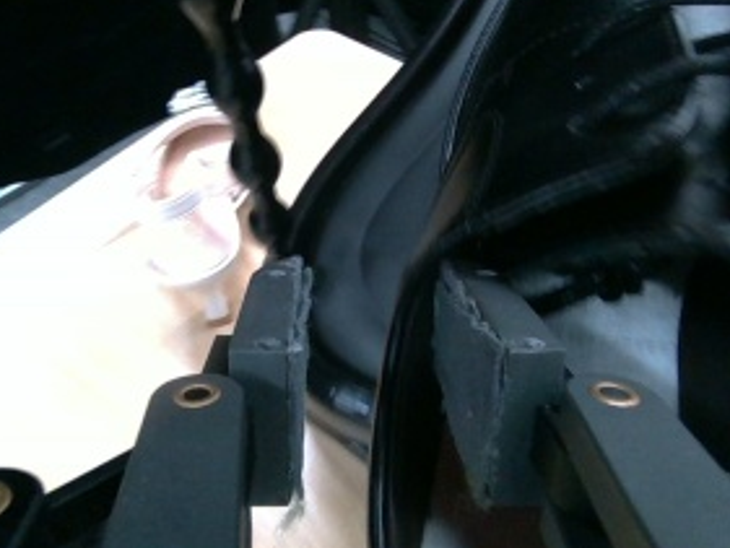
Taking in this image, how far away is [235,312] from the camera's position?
33.9cm

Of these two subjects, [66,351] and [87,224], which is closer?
[66,351]

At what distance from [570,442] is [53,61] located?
126.7cm

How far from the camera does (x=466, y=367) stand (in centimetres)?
8.5

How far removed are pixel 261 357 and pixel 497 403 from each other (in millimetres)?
32

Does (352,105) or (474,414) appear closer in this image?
(474,414)

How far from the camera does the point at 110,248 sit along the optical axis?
37.3cm

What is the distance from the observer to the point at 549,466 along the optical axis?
0.239 ft

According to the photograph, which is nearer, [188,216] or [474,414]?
[474,414]

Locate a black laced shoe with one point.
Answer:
(658, 159)

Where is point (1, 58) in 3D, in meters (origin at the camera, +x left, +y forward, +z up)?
(0.664, 0.977, 0.394)

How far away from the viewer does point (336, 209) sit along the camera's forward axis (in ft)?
0.732

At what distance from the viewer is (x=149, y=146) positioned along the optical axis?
16.93 inches

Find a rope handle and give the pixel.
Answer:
[240,81]

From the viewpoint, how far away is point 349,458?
28.7 cm

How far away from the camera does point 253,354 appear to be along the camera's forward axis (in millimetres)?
75

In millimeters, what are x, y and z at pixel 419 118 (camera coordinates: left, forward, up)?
(-21, 227, 62)

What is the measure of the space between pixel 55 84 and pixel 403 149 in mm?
1124

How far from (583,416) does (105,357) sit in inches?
12.44
